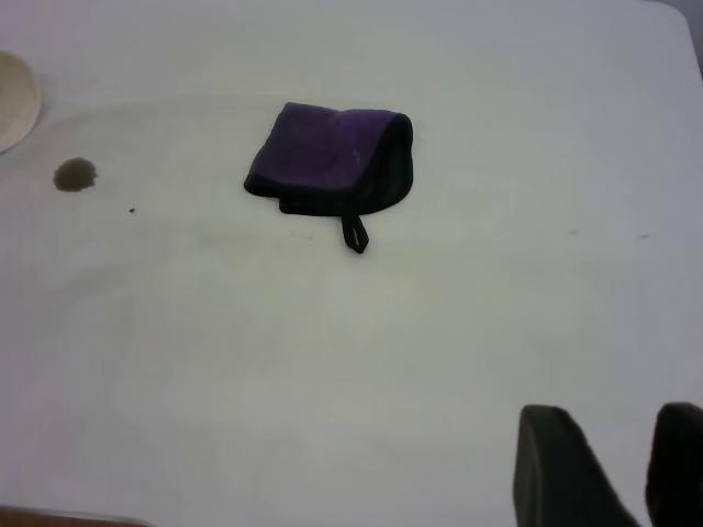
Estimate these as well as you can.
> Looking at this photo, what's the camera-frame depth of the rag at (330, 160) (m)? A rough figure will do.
0.58 m, roughly.
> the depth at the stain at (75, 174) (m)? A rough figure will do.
Roughly 0.58 m.
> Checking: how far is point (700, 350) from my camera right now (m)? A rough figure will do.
About 0.50 m.
